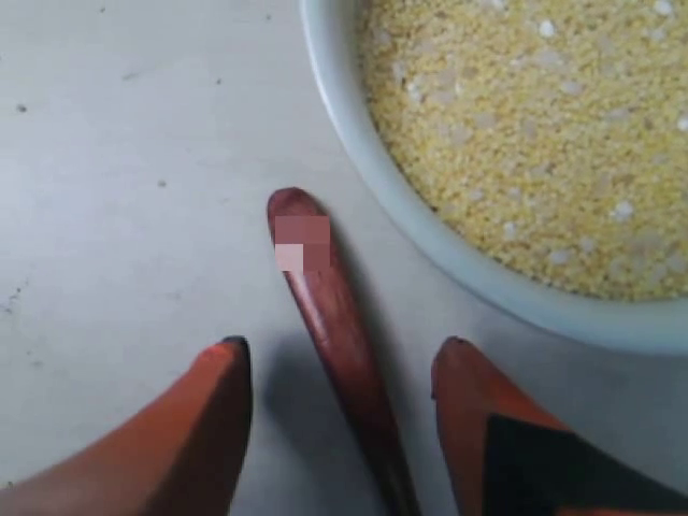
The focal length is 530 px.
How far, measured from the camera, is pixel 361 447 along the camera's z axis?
0.13 m

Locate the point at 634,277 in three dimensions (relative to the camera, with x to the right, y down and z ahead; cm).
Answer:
(5.1, 0.8, 9.4)

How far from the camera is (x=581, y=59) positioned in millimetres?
98

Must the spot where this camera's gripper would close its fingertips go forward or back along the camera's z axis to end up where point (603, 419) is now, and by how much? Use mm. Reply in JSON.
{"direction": "forward", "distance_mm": 19}

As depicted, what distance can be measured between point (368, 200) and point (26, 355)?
90mm

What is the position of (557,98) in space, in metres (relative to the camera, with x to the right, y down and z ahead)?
(0.039, -0.025, 0.098)

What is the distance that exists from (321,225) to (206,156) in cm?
3.4

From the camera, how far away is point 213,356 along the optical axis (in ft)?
0.34

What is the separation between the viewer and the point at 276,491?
0.431 feet

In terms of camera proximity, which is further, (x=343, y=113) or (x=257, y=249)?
(x=257, y=249)

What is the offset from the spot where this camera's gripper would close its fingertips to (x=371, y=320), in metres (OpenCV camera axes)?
(0.006, -0.010, 0.014)

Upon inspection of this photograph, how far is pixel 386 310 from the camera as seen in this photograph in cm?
13.4

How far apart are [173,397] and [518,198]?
69 millimetres

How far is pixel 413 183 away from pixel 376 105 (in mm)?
17

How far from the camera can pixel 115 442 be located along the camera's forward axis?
0.245 ft

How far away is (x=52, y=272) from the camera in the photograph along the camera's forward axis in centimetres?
12.9

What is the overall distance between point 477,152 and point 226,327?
0.07 metres

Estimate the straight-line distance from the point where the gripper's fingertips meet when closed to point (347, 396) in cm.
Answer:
0.7

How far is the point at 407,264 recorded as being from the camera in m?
0.14

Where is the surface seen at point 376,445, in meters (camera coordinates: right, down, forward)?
(0.008, 0.049, 0.124)

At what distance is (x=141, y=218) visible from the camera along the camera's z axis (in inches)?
5.13

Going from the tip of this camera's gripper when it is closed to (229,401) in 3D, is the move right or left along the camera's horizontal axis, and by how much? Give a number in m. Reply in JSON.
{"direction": "left", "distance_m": 0.023}

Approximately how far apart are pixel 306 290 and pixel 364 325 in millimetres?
17

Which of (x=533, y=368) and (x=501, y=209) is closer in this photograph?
(x=501, y=209)
